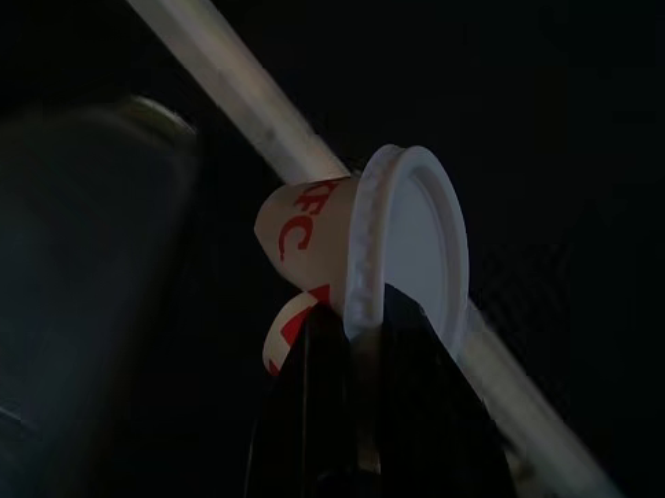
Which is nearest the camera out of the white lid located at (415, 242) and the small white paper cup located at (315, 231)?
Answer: small white paper cup
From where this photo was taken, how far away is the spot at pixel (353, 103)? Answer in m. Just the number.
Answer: 0.489
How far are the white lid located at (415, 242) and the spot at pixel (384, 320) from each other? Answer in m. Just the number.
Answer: 0.051
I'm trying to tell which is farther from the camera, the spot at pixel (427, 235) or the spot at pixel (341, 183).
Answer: spot at pixel (427, 235)
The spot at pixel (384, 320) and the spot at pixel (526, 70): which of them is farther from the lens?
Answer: spot at pixel (526, 70)
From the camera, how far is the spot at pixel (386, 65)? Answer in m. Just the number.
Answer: 0.490
